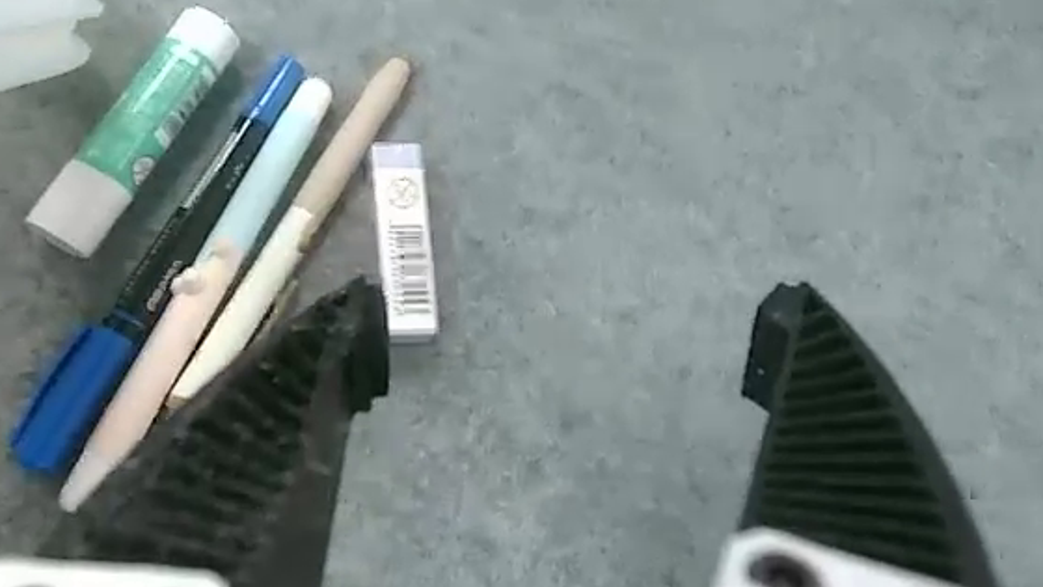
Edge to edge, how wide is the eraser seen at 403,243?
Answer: Roughly 1.6 cm.
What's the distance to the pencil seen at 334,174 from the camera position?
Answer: 26.1 cm, roughly.
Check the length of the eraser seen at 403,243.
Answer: About 6.1 cm.
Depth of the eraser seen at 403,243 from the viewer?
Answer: Roughly 25.0 cm from the viewpoint.
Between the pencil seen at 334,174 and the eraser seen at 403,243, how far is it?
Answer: About 3.2 cm, straight-line.
